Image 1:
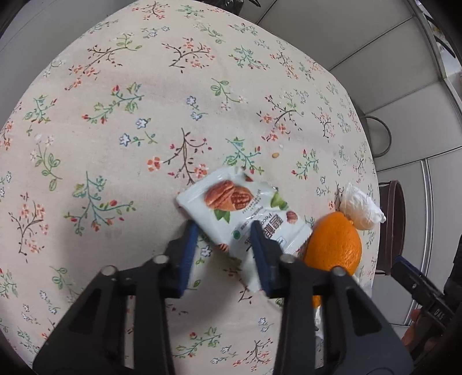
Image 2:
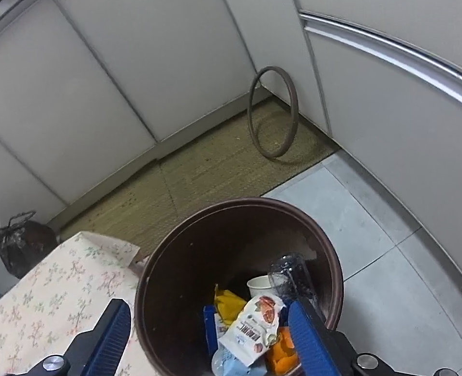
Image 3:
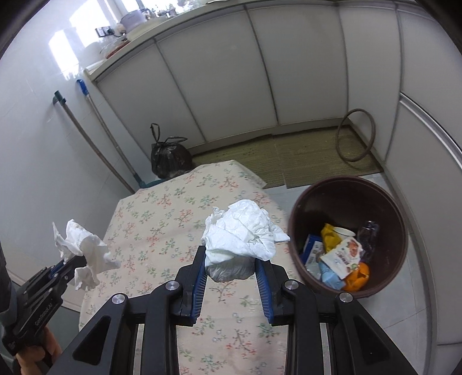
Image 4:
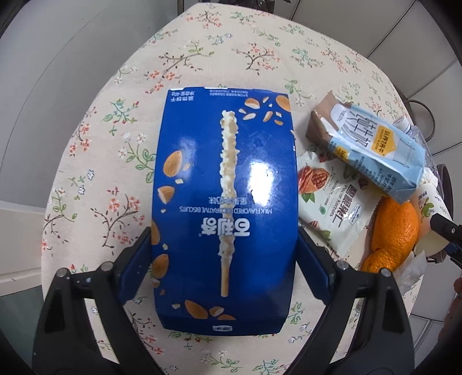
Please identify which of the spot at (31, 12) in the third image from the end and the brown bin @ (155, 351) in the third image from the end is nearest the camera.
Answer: The brown bin @ (155, 351) in the third image from the end.
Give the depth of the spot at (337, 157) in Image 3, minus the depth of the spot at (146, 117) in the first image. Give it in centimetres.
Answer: 63.1 cm.
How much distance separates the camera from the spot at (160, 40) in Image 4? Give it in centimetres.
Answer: Approx. 15.7 cm.
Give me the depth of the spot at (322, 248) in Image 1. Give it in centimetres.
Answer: Approx. 13.8 cm.
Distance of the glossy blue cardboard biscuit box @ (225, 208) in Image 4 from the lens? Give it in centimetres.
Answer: Approx. 10.0 cm.
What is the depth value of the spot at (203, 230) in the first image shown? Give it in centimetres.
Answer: Approx. 12.0 cm.
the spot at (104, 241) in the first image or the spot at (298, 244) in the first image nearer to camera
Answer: The spot at (104, 241) in the first image.
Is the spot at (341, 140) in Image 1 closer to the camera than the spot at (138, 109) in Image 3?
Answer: Yep.
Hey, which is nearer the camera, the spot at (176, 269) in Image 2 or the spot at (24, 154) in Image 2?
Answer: The spot at (176, 269) in Image 2.
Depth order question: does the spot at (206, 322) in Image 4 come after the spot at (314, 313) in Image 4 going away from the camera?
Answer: Nope.
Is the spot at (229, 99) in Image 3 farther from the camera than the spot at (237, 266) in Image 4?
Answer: Yep.
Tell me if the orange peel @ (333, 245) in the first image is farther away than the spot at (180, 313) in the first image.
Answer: Yep.
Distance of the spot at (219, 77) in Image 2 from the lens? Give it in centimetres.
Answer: Approx. 91.0 cm.
